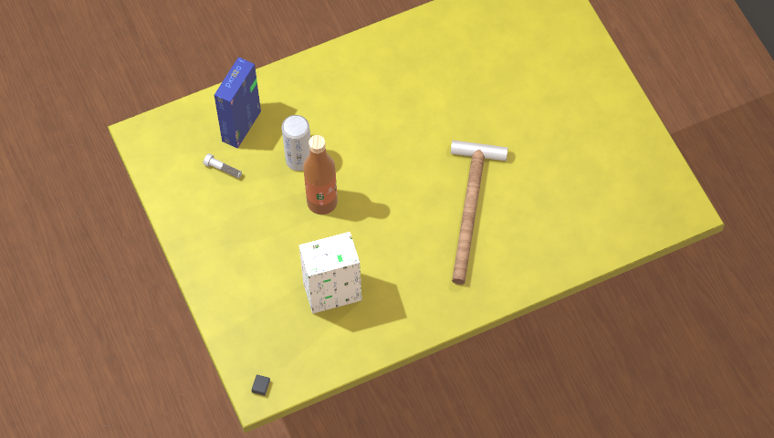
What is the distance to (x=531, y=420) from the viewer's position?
4548mm

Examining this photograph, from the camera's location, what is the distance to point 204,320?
145.22 inches

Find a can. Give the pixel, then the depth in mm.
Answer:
(296, 140), 3728 mm

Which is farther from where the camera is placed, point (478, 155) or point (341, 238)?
point (478, 155)

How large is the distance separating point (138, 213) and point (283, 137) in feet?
3.79

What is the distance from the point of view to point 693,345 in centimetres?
463.2

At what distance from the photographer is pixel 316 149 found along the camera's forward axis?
3.59m

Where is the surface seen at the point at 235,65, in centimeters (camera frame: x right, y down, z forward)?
(-29.1, -29.5, 374.1)

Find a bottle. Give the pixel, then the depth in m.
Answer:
(319,178), 3.665 m

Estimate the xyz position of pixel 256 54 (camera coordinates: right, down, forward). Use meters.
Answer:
(-0.337, -0.424, 5.025)

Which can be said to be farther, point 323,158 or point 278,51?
point 278,51

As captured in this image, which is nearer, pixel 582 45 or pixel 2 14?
pixel 582 45

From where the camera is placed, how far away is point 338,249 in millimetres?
3572

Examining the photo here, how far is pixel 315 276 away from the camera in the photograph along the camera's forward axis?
3.56m

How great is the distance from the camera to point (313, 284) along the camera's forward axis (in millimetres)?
3583

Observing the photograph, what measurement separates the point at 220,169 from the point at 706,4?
69.68 inches

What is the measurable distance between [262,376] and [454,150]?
601 mm

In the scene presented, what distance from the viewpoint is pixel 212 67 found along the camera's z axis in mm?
5008

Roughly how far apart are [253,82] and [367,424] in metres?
1.09
